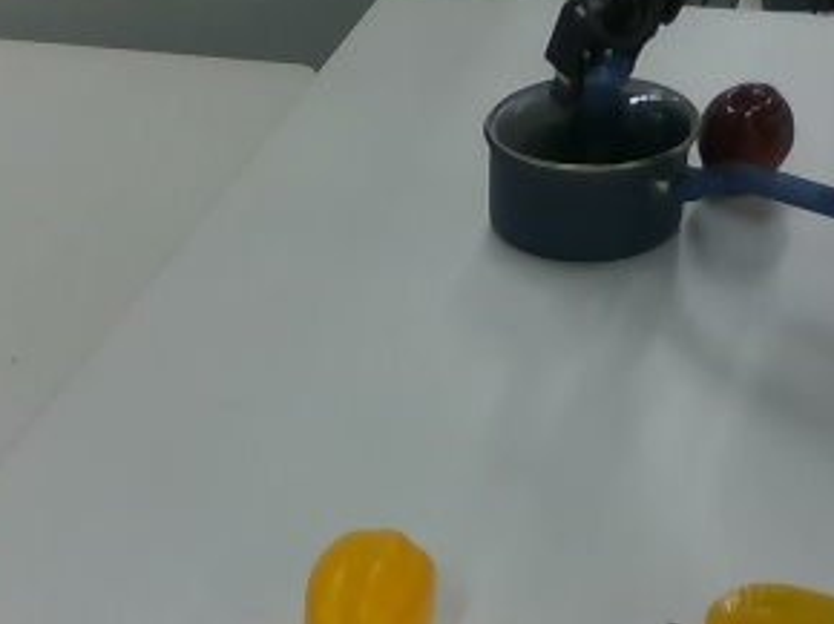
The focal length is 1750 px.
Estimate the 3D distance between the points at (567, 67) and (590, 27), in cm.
4.4
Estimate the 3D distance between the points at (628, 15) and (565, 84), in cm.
7.4
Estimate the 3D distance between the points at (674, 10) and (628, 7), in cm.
8.6
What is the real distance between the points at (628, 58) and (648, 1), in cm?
8.5
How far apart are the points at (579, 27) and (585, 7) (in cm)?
1.5
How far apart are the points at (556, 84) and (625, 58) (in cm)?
8.4
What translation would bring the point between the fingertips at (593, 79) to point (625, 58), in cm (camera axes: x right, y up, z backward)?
2.8, 1.9, -1.2
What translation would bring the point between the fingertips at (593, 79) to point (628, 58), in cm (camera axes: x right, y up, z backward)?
3.0, 1.8, -1.0
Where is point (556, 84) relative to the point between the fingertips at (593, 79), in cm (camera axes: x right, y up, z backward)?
-3.5, -1.2, 3.5
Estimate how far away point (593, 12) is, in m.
1.297
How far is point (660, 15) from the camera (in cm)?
136.0
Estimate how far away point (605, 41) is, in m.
1.333
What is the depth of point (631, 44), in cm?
140.9
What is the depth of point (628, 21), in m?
1.321
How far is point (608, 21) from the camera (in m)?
1.324
